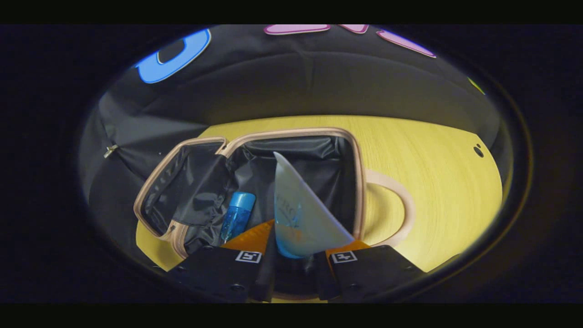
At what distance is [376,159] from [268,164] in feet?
0.687

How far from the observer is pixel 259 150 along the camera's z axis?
261mm

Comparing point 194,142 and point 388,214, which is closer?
point 388,214

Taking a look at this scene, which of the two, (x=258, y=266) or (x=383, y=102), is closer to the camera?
(x=258, y=266)

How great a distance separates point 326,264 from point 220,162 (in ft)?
0.781

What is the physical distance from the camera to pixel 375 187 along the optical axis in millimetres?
188

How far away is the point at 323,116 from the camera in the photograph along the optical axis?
0.347m

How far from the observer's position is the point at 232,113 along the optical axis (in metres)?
0.383

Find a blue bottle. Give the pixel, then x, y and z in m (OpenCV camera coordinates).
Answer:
(237, 216), at (-0.083, 0.071, 0.188)

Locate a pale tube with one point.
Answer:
(300,214)

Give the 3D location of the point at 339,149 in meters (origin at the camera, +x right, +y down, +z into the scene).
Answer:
(0.080, -0.049, 0.218)

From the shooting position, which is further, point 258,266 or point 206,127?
point 206,127

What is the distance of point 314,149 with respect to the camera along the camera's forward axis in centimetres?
22.9

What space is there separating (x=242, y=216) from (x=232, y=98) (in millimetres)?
358

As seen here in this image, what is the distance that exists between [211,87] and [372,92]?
0.427m

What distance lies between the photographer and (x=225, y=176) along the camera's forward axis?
0.235 meters

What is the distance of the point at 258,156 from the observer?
27.4cm

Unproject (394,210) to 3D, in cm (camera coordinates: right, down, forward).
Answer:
(15.6, 6.1, 15.7)

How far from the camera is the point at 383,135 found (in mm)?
257
